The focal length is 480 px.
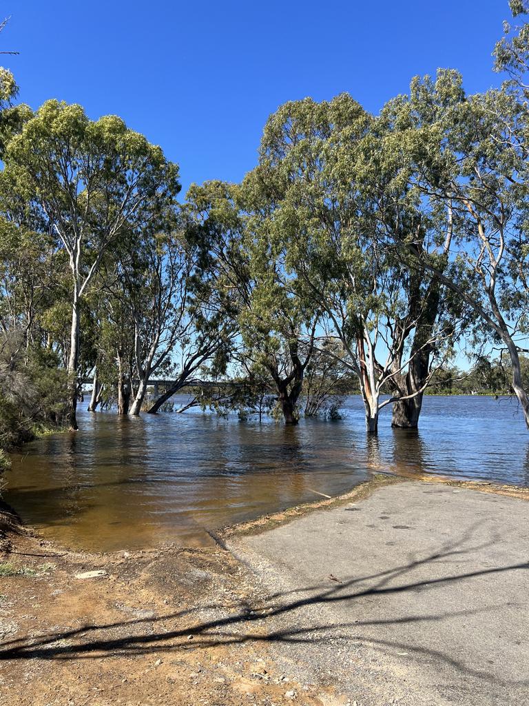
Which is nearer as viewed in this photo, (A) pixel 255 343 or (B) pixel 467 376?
(B) pixel 467 376

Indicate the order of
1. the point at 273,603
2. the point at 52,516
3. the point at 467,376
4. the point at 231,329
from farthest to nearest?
the point at 231,329 → the point at 467,376 → the point at 52,516 → the point at 273,603

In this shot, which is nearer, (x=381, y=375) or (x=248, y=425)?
(x=381, y=375)

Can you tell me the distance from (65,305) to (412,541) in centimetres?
2450

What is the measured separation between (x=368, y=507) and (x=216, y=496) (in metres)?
3.22

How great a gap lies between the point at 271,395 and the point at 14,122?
113 ft

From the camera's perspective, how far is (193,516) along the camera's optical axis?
27.1 ft

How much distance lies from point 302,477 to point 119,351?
33686mm

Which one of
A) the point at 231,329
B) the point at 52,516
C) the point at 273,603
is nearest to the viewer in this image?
the point at 273,603

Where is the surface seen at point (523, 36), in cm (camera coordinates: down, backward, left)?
(-1079, -1628, -884)

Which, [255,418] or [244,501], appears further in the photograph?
[255,418]

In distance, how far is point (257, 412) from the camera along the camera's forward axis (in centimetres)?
4134

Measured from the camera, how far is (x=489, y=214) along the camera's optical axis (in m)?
19.0

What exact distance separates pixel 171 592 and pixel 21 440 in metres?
13.7

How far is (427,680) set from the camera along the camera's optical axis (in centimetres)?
315

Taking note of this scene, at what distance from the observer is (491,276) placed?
63.6ft

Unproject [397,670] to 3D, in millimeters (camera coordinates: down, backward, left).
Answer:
(2164, -3250, -905)

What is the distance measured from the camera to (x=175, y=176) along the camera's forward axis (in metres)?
28.0

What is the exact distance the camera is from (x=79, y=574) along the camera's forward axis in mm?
5184

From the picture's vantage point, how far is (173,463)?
49.5ft

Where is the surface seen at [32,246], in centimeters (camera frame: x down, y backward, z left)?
(-510, -2284, 1115)

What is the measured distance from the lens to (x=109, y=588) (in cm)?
474

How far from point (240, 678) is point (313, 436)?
75.1 feet
